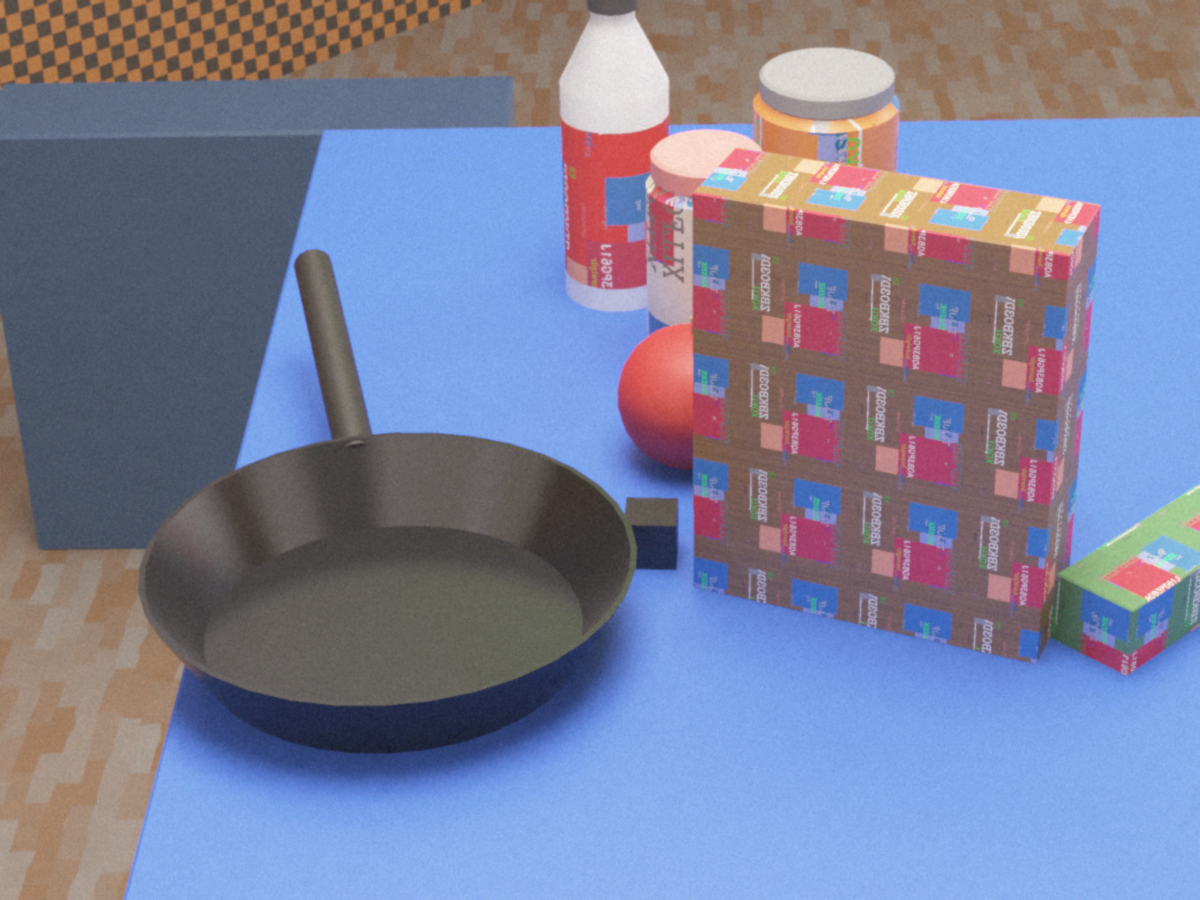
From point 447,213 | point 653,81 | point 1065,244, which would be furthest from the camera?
point 447,213

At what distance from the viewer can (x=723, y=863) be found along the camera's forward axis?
110.1cm

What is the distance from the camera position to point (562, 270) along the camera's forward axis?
1592mm

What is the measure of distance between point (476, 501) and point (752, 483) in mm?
164

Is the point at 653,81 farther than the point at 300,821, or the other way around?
the point at 653,81

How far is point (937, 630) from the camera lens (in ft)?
4.052

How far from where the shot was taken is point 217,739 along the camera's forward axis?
118.5 cm

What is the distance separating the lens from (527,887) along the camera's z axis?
3.578 ft

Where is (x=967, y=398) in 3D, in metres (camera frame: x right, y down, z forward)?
(0.168, -0.024, 1.165)

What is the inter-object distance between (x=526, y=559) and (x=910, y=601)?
0.659 ft

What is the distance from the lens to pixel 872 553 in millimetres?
1229

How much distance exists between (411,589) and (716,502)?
0.161 m

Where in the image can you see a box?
(888, 396)

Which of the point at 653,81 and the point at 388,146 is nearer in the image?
the point at 653,81

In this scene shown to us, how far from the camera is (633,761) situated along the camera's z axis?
3.819ft

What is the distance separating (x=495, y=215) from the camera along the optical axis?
166.3cm

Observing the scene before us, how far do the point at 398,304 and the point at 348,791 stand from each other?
0.475 m

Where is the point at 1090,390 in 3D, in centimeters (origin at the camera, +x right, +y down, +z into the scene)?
(27.8, -3.4, 144.8)

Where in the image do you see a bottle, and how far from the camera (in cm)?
(609, 156), 149.1 cm
